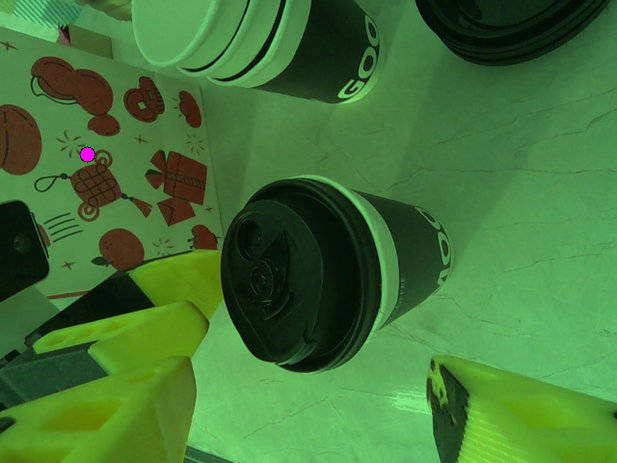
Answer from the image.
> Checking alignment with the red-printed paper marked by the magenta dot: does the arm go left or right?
left
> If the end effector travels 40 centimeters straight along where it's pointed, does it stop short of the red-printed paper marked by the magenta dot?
no
